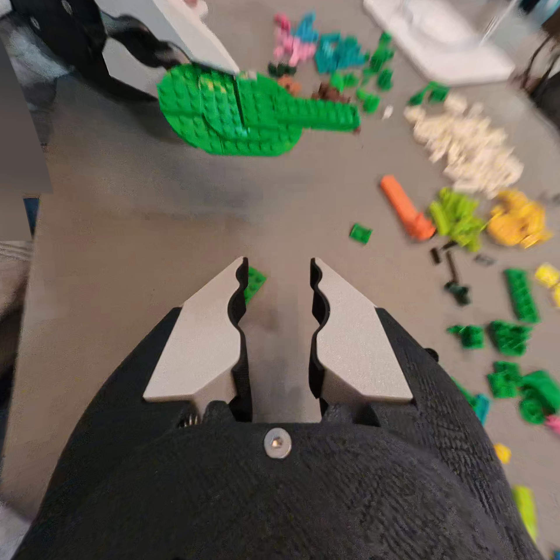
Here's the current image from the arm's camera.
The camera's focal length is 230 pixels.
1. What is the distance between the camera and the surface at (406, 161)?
0.25 m
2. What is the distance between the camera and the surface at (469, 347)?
0.18 m
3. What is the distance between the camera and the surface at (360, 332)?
0.08 m
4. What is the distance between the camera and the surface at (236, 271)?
0.12 m
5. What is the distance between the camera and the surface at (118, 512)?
0.04 m
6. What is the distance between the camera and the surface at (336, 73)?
0.29 m
